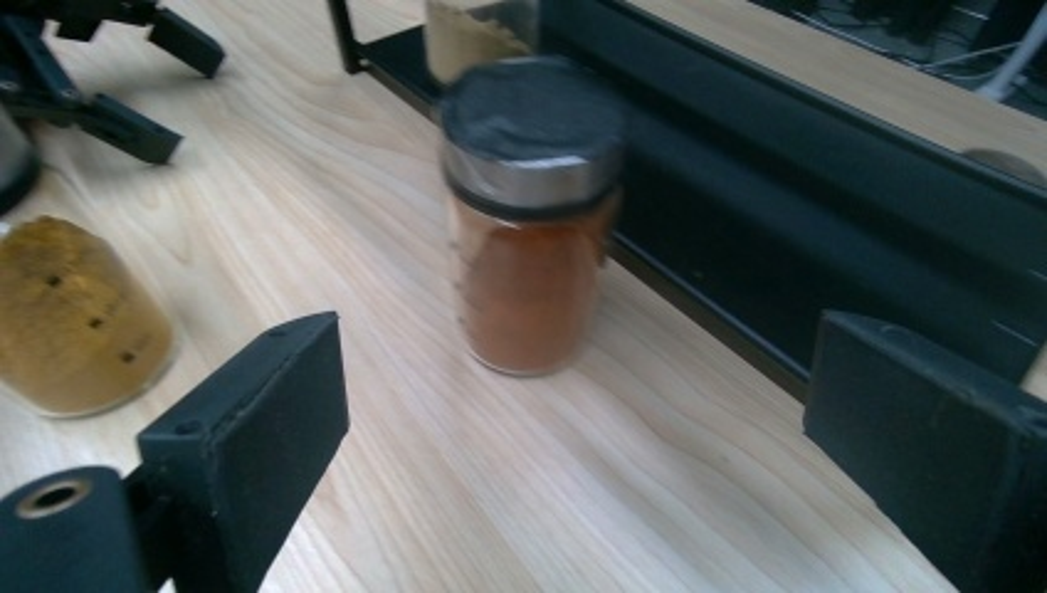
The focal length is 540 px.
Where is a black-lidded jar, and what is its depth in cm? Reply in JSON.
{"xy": [532, 117], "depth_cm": 14.1}
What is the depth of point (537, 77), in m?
0.152
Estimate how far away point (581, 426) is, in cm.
17.8
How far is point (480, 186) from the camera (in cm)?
13.8
